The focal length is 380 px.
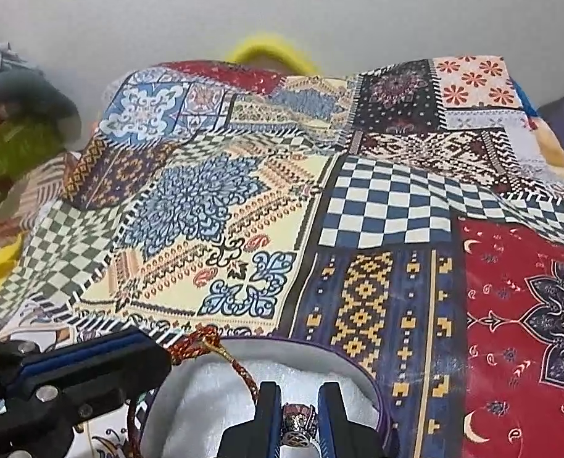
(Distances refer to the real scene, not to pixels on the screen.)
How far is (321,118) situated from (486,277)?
45.3 cm

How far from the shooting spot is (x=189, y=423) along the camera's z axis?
0.469ft

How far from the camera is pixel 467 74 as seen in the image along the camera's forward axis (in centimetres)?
54.1

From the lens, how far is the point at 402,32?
1135mm

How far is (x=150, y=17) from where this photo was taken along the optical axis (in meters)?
1.229

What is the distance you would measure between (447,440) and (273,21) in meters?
1.352

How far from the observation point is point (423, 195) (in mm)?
259

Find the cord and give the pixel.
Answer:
(242, 371)

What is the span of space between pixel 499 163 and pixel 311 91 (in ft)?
1.168

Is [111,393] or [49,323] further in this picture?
[49,323]

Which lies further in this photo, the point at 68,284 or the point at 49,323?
the point at 68,284

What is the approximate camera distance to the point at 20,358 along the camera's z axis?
0.102 m

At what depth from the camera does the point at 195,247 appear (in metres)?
0.262

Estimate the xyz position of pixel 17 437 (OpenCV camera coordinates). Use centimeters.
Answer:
(-6.9, 4.9, 6.9)

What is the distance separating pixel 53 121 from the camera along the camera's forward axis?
1.515 m

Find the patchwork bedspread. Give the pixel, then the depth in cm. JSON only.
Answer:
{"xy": [427, 201], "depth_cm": 25.2}

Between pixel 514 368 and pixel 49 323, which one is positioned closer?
pixel 514 368

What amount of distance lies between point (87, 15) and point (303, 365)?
5.375 feet

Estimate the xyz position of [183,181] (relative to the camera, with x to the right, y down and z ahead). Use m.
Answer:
(-0.087, -0.044, 0.332)
